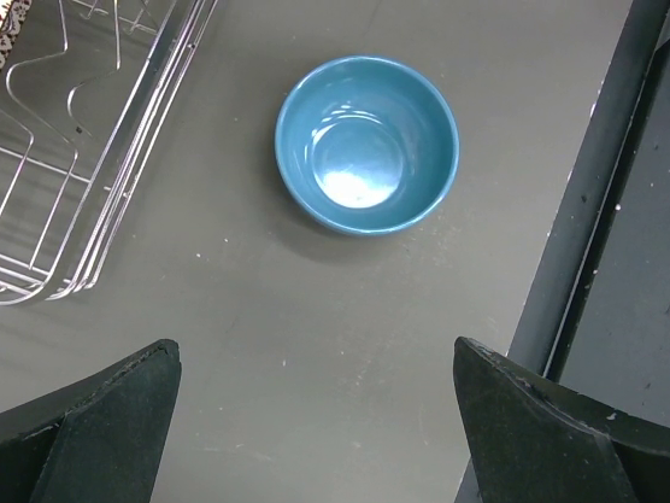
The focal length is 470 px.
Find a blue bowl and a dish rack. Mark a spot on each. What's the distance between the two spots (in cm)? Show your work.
Blue bowl: pixel (368, 150), depth ≈ 32.8 cm
Dish rack: pixel (28, 189), depth ≈ 31.3 cm
Difference across the image ≈ 23.1 cm
Depth difference = 32.8 - 31.3 = 1.5 cm
Straight-line distance = √(difference across the image² + depth difference²) = √(23.1² + 1.5²) = 23.1 cm
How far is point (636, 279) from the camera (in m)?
0.341
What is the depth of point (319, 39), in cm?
34.1
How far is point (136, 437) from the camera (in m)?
0.115
